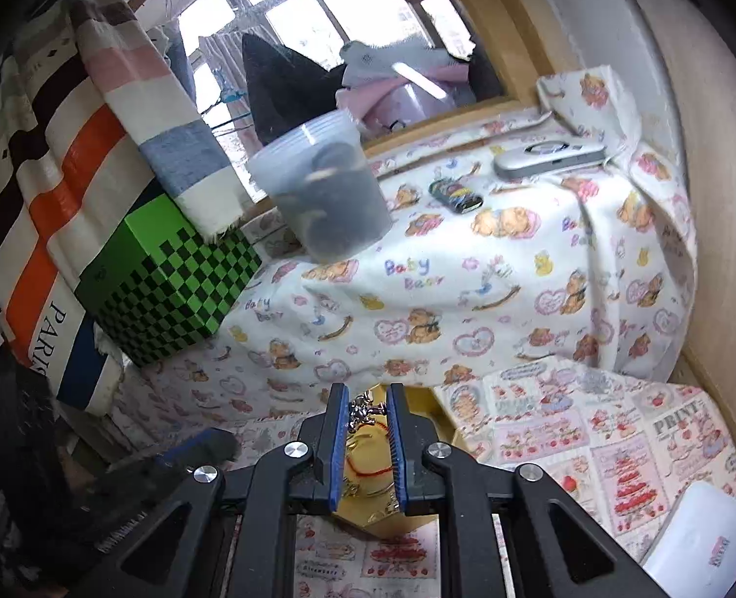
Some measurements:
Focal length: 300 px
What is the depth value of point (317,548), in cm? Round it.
17
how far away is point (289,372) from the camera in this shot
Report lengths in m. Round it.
0.28
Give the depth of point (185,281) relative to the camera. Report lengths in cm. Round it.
22
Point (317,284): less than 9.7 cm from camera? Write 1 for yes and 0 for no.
0
